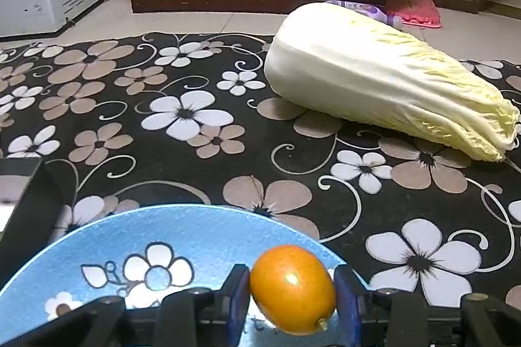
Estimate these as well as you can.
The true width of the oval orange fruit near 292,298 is 0.027 m.
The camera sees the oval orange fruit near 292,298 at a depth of 0.128 m.
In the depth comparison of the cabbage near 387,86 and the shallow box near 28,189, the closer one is the shallow box.
